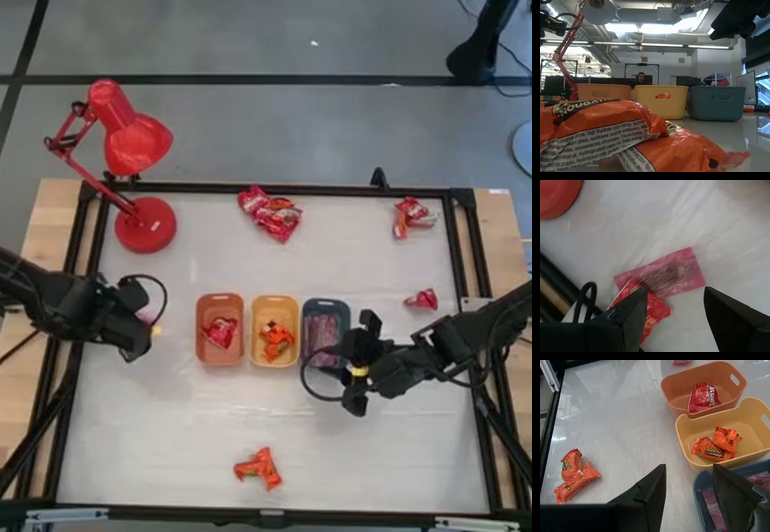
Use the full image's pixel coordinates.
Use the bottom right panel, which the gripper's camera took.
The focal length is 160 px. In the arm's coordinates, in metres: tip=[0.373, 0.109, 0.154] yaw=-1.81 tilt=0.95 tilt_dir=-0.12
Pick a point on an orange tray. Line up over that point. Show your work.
Orange tray: at (680, 389)
Going straight down, the gripper lands at: (697, 503)
Gap right in the picture ≈ -0.023 m
Gap up in the picture ≈ 0.255 m
Picture right, in the arm's axes = (cos(yaw), sin(yaw)) = (cos(-1.81), sin(-1.81)) = (-0.237, -0.972)
Picture up, in the arm's axes = (-sin(yaw), cos(yaw)) = (0.972, -0.237)
Move = gap right × picture right + gap up × picture up = -0.023 × (-0.237, -0.972) + 0.255 × (0.972, -0.237) = (0.253, -0.038) m
Goal = tip + move = (0.373, 0.109) + (0.253, -0.038) = (0.626, 0.071) m
Distance to move = √(0.253² + (-0.038)²) = 0.256 m
Lined up before the move (within 0.02 m)? 0.256 ≥ 0.02, so no
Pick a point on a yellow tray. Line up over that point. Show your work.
Yellow tray: at (755, 433)
Going straight down, the gripper lands at: (697, 503)
Gap right in the picture ≈ 0.113 m
Gap up in the picture ≈ 0.133 m
Picture right, in the arm's axes = (cos(yaw), sin(yaw)) = (cos(-1.81), sin(-1.81)) = (-0.237, -0.972)
Picture up, in the arm's axes = (-sin(yaw), cos(yaw)) = (0.972, -0.237)
Move = gap right × picture right + gap up × picture up = 0.113 × (-0.237, -0.972) + 0.133 × (0.972, -0.237) = (0.102, -0.141) m
Goal = tip + move = (0.373, 0.109) + (0.102, -0.141) = (0.475, -0.032) m
Distance to move = √(0.102² + (-0.141)²) = 0.174 m
Lined up before the move (within 0.02 m)? 0.174 ≥ 0.02, so no
